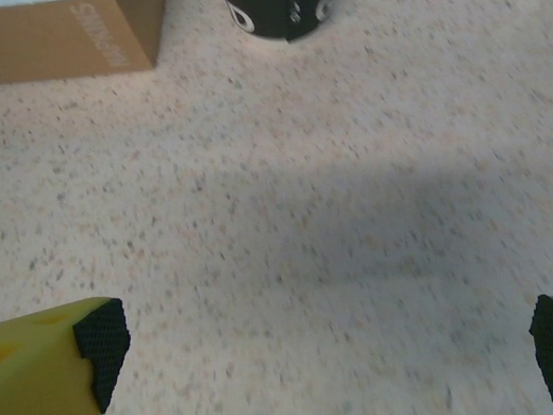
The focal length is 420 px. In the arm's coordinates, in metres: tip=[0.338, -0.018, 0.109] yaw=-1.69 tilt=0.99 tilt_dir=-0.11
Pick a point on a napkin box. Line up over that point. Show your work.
Napkin box: at (65, 21)
Spot straight below the gripper: (331, 360)
Offset right in the picture ≈ -0.141 m
Offset up in the picture ≈ 0.161 m
Picture right, in the arm's axes = (cos(yaw), sin(yaw)) = (cos(-1.69), sin(-1.69)) = (-0.119, -0.993)
Picture up, in the arm's axes = (-sin(yaw), cos(yaw)) = (0.993, -0.119)
Move = offset right × picture right + offset up × picture up = -0.141 × (-0.119, -0.993) + 0.161 × (0.993, -0.119) = (0.177, 0.121) m
Goal = tip + move = (0.338, -0.018) + (0.177, 0.121) = (0.515, 0.103) m
Distance to move = √(0.177² + 0.121²) = 0.214 m
Already lined up (within 0.02 m)? 0.214 ≥ 0.02, so no
